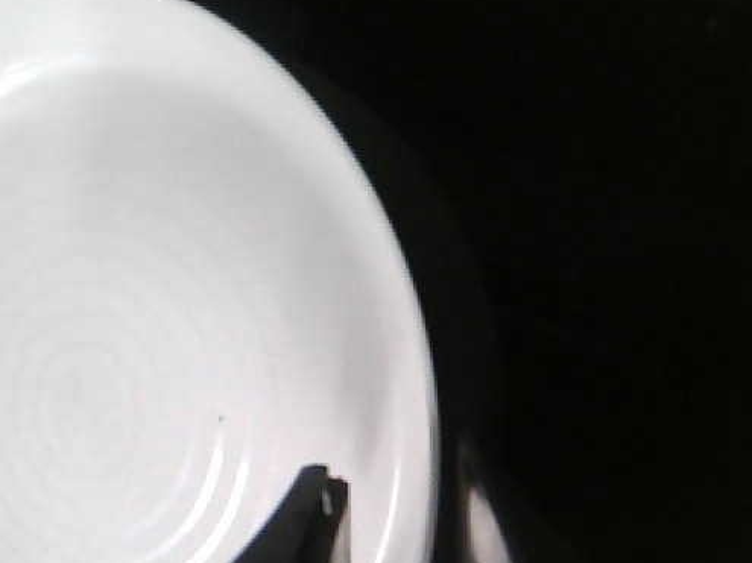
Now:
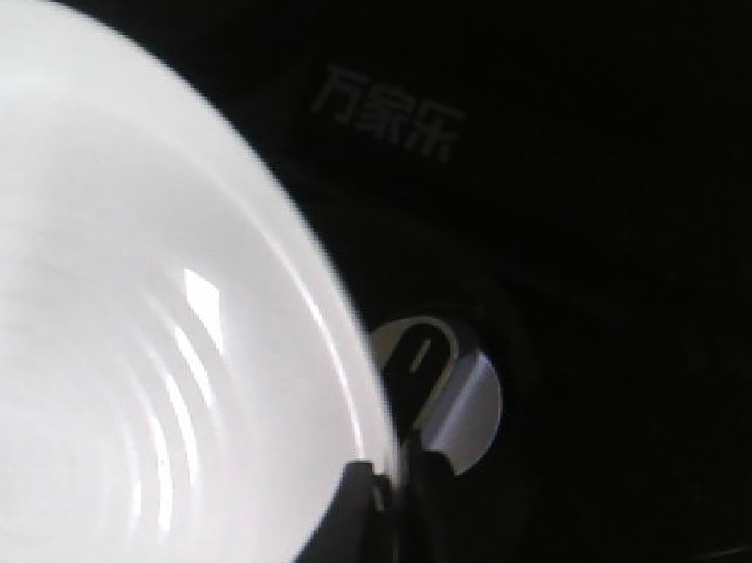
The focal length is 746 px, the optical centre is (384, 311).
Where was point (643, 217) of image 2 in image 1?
out of view
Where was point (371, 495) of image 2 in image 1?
on the gripper
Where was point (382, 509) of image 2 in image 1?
on the gripper
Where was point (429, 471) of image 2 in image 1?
on the gripper
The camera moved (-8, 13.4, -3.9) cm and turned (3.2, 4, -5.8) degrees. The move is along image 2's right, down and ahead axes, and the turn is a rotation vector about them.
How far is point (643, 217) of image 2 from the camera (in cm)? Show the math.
In image 1: out of view, so can't triangulate
Estimated depth: about 18.9 cm
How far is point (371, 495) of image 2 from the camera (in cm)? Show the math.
In image 1: it moves with the camera, so can't triangulate
Estimated depth: about 9.9 cm
